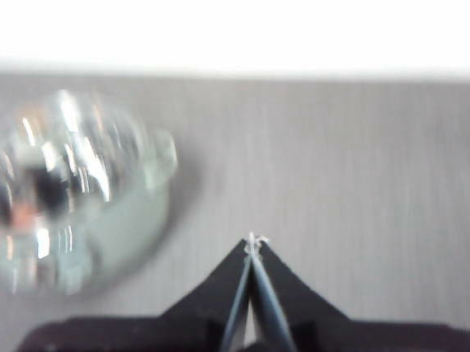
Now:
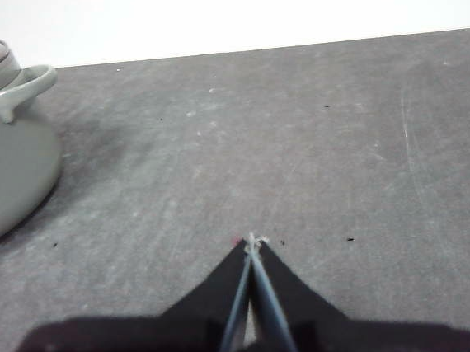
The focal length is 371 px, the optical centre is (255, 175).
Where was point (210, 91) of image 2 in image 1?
[264, 124]
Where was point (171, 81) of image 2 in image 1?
[231, 105]
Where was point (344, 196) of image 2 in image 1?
[353, 249]
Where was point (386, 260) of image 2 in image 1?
[371, 302]
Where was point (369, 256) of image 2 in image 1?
[362, 298]
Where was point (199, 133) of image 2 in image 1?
[256, 171]
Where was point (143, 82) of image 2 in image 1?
[209, 104]
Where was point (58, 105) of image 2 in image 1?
[146, 122]
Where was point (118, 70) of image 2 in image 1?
[186, 83]
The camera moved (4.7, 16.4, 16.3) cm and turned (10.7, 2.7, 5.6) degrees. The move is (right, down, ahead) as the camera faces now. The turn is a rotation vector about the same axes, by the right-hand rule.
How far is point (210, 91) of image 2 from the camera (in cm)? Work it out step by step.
Match in image 1: (264, 124)
Lens distortion: small
Without the rotation = (264, 124) rotated by (-10.7, -2.7, -5.6) degrees = (245, 194)
Shift in y = 194 - 91 = 103 px
Pixels from centre = 194 - 175 = 19 px
Depth = (focal length · move down - pixels from centre · move ahead) / shift = (371 · 16.4 - 19 · 16.3) / 103 = (6084.4 - 309.7) / 103 = 5774.7 / 103 = 56.1 cm
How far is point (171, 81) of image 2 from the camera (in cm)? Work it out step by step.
Match in image 1: (231, 105)
Lens distortion: small
Without the rotation = (231, 105) rotated by (-10.7, -2.7, -5.6) degrees = (211, 178)
Shift in y = 178 - 81 = 97 px
Pixels from centre = 178 - 175 = 3 px
Depth = (focal length · move down - pixels from centre · move ahead) / shift = (371 · 16.4 - 3 · 16.3) / 97 = (6084.4 - 48.9) / 97 = 6035.5 / 97 = 62.2 cm
